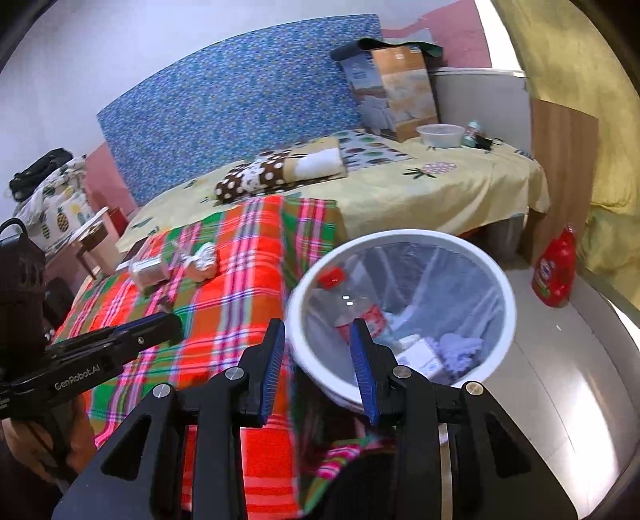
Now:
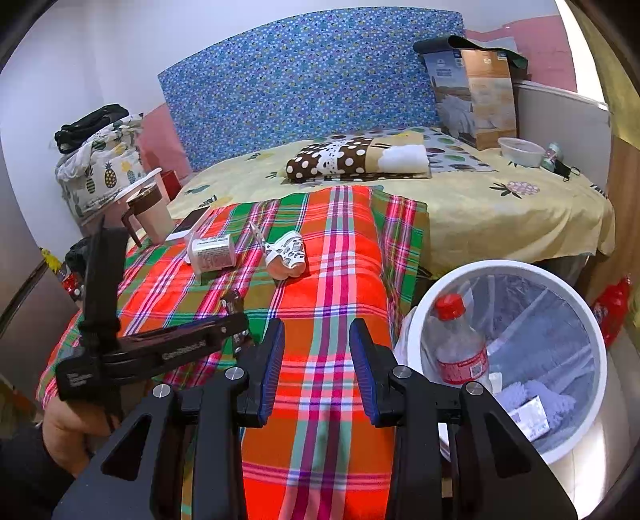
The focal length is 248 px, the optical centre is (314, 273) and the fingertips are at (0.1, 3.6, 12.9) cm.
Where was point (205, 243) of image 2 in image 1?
[141, 264]
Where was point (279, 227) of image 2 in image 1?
[202, 242]
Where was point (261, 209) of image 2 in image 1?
[189, 230]
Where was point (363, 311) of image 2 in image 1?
[257, 292]
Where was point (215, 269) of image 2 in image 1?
[153, 283]
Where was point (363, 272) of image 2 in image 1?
[260, 264]
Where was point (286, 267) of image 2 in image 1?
[200, 270]
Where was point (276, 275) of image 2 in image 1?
[196, 278]
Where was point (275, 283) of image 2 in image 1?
[196, 285]
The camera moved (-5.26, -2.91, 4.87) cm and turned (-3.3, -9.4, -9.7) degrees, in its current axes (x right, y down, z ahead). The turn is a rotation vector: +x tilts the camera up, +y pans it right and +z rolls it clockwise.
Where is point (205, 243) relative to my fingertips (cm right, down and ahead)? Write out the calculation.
Same point in image 1: (141, 264)
Lens distortion: too large to triangulate
Estimated depth ≈ 23.9 cm
Right of the camera ≈ -11.4 cm
Down from the camera ≈ -3.1 cm
Offset = (right, down, depth) - fingertips = (-11.4, -3.1, 23.9) - (0.1, 3.6, 12.9) = (-11.5, -6.7, 11.0) cm
Would the fingertips close on that exact spot? no
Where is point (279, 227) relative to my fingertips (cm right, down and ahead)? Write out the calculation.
Same point in image 1: (202, 242)
Lens distortion: too large to triangulate
Estimated depth ≈ 30.0 cm
Right of the camera ≈ -4.3 cm
Down from the camera ≈ -5.7 cm
Offset = (right, down, depth) - fingertips = (-4.3, -5.7, 30.0) - (0.1, 3.6, 12.9) = (-4.4, -9.3, 17.1) cm
Would the fingertips close on that exact spot? no
